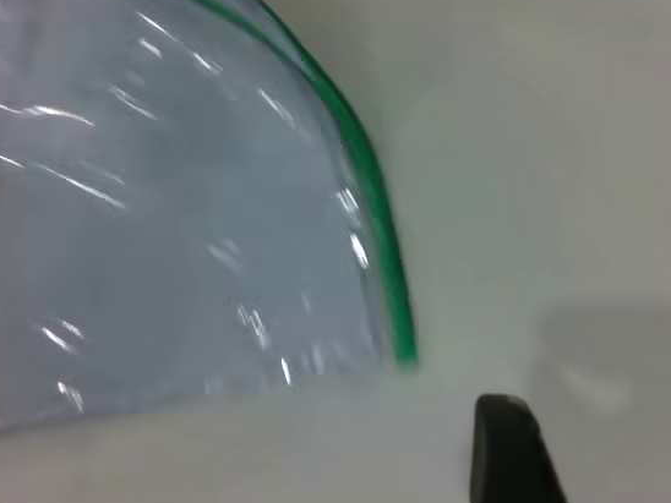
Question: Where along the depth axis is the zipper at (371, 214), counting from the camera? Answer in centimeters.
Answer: The depth is 37.4 cm.

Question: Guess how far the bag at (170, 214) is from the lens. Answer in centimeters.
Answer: Somewhere near 39.6 cm.

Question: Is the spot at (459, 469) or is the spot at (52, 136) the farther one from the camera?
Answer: I think the spot at (52, 136).

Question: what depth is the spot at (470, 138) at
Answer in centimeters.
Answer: Somewhere near 37.0 cm.

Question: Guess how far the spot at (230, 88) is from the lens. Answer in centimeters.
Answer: Its depth is about 39.7 cm.

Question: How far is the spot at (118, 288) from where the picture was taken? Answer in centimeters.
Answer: Around 39.6 cm.

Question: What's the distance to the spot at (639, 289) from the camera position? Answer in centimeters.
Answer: Its depth is about 34.6 cm.

